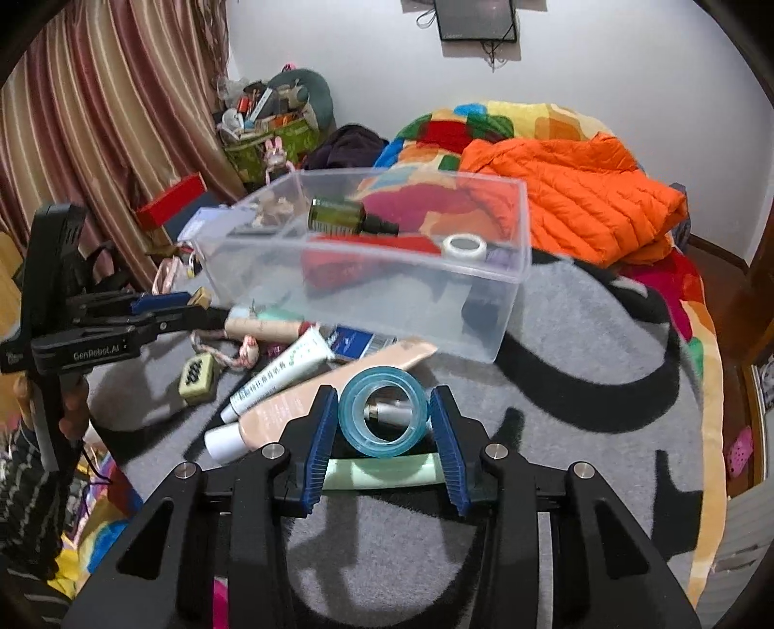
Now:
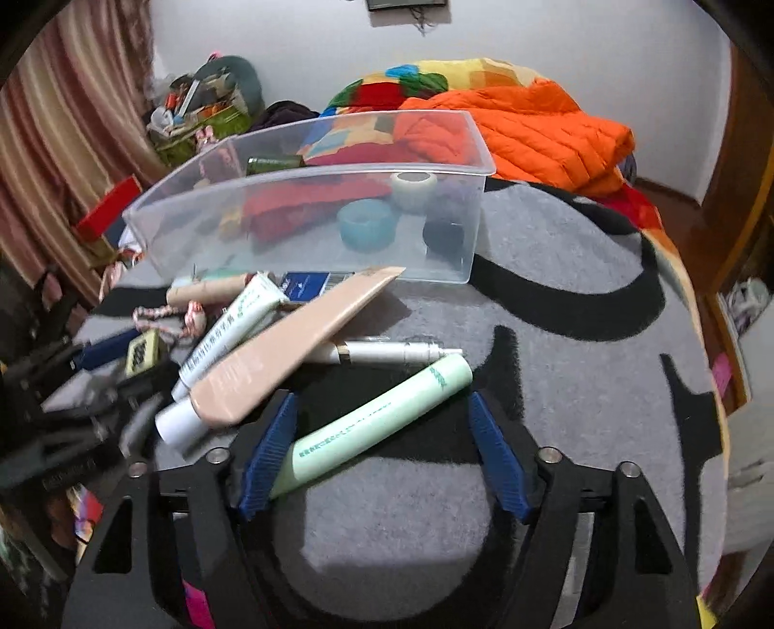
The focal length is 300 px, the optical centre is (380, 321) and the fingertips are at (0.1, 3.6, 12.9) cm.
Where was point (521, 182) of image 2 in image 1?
[566, 259]
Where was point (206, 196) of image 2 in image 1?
[270, 244]
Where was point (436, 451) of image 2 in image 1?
[432, 507]
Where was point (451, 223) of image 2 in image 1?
[490, 302]
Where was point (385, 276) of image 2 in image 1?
[421, 352]
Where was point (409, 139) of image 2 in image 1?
[472, 187]
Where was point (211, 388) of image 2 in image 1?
[257, 420]
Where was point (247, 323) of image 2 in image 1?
[296, 371]
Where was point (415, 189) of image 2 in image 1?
[464, 260]
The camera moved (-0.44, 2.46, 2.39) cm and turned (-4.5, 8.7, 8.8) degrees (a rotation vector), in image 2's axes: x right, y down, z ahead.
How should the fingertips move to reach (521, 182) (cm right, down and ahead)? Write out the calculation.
Same point in image 1: (566, 259)
Lens distortion: too large to triangulate
Depth ~ 22.8 cm
Right of the camera ~ 12.7 cm
Down from the camera ~ -12.5 cm
From the fingertips = (right, down, depth) - fingertips = (12.7, -12.5, 22.8) - (0.1, 3.6, 12.9) = (12.6, -16.1, 9.9) cm
Would closing now pinch that exact spot? no
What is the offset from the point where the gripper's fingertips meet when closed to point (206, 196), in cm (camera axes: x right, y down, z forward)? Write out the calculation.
Same point in image 1: (270, 244)
Lens distortion: too large to triangulate
Depth ~ 14.3 cm
Right of the camera ~ -10.3 cm
Down from the camera ~ -7.3 cm
From the fingertips = (right, down, depth) - fingertips = (-10.3, -7.3, 14.3) - (0.1, 3.6, 12.9) = (-10.4, -10.9, 1.4) cm
Would closing now pinch that exact spot? no
